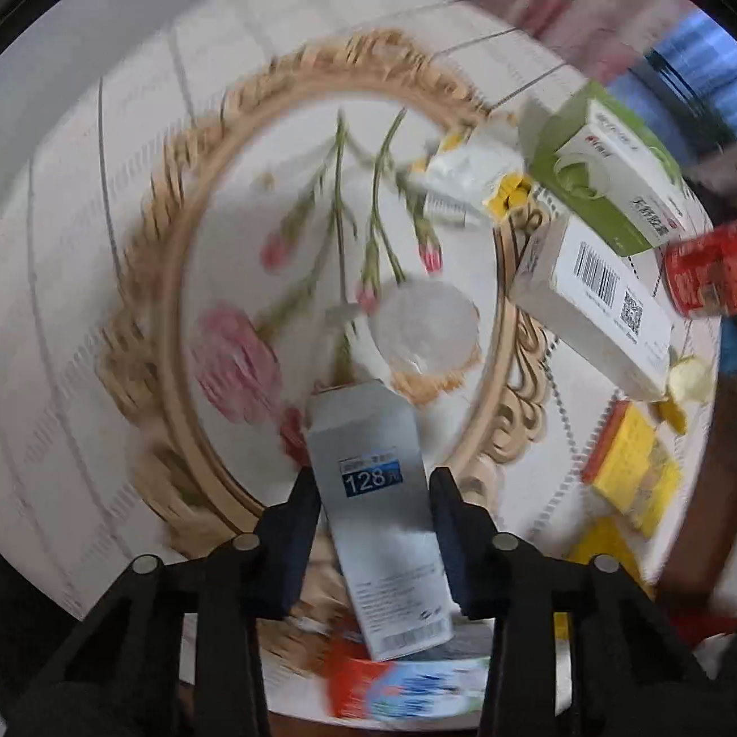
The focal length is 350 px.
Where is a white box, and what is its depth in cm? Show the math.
Position in the image: (363, 431)
Edges: (330, 530), (430, 509)
Span in the image = √((430 − 330)² + (530 − 509)²) = 102 px
Real span ≈ 3.2 cm
Depth = focal length × real span ÷ span in the image = 350 × 3.2 ÷ 102 = 11.0 cm
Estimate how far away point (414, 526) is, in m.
0.105
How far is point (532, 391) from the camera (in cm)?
18.1
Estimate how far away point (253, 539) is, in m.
0.079
